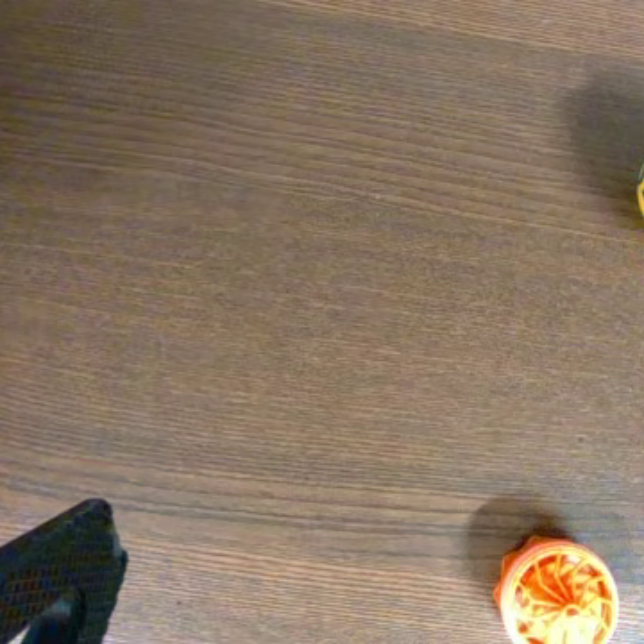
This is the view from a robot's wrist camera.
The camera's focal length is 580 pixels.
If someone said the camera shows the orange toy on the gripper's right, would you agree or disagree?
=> Agree
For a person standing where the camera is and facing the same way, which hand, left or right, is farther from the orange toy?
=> Left
